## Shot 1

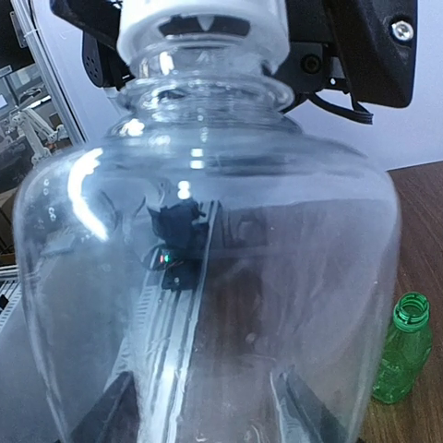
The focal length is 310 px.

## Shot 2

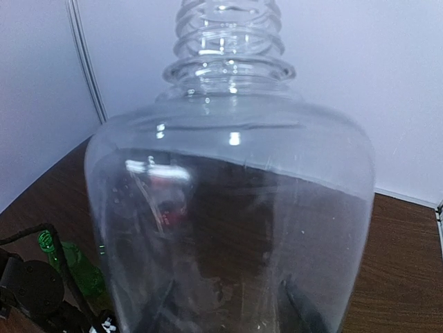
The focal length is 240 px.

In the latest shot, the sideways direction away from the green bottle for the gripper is right.
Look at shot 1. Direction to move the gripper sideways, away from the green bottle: left.
